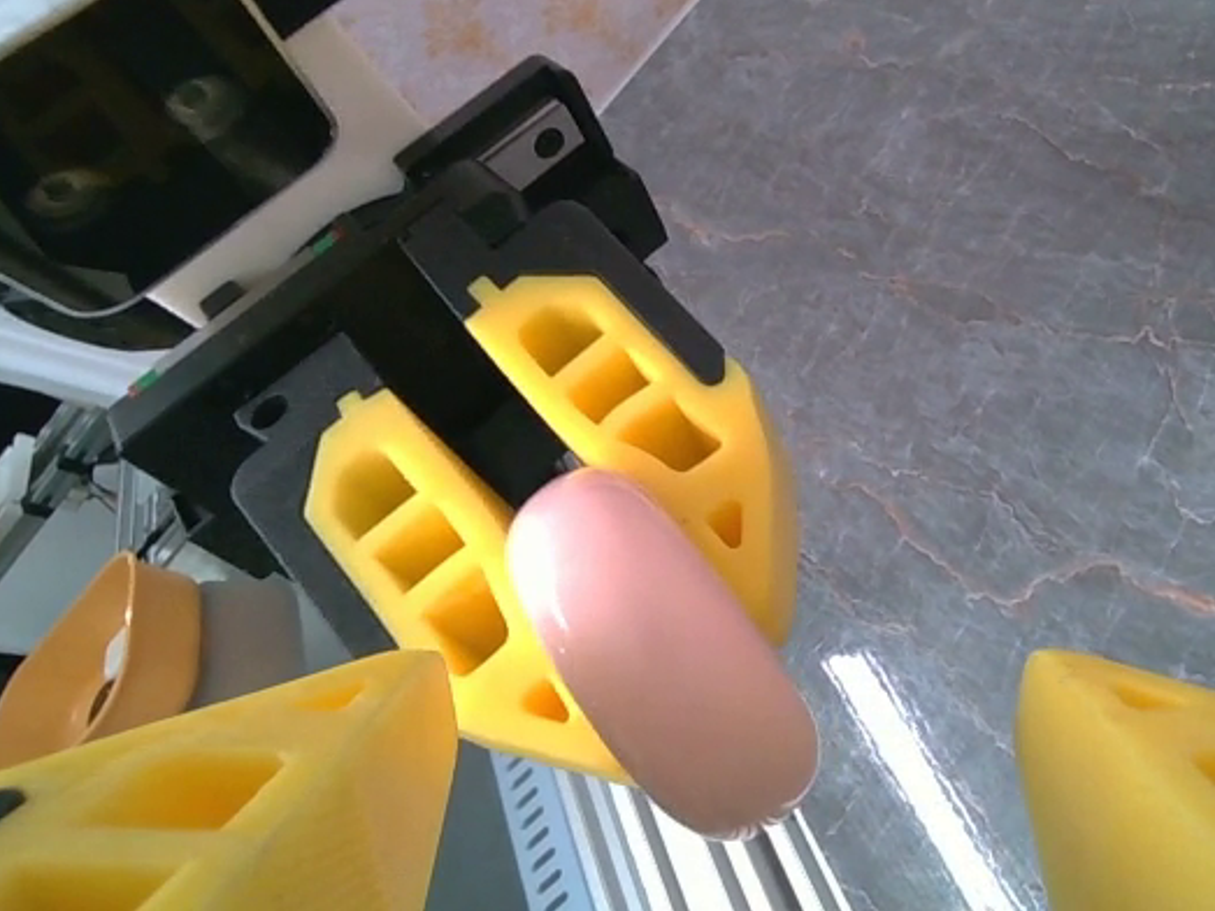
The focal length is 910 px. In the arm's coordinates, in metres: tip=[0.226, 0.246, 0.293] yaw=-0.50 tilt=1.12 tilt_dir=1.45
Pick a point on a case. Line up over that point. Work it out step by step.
Case: at (665, 649)
Spot straight below the gripper: (772, 701)
Offset right in the image ~ -0.007 m
Offset up in the image ~ 0.005 m
Image right, in the arm's axes = (cos(yaw), sin(yaw)) = (cos(-0.50), sin(-0.50)) = (0.878, -0.479)
Image up, in the arm's axes = (-sin(yaw), cos(yaw)) = (0.479, 0.878)
Move = offset right * image right + offset up * image up = -0.007 * (0.878, -0.479) + 0.005 * (0.479, 0.878) = (-0.004, 0.008) m
New position = tip + move = (0.226, 0.246) + (-0.004, 0.008) = (0.222, 0.254) m
Distance to move = sqrt((-0.004)**2 + 0.008**2) = 0.009 m
Lined up to begin with (within 0.02 m)? 0.009 < 0.02, so yes
